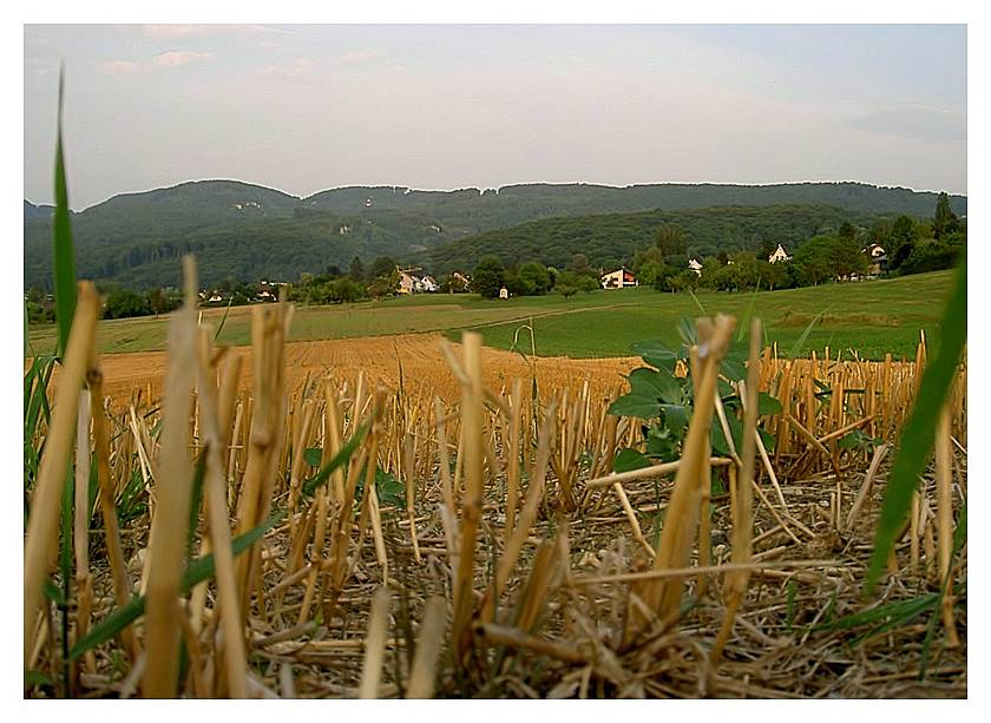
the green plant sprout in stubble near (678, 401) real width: 180 mm
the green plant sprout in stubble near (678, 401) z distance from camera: 1552 mm
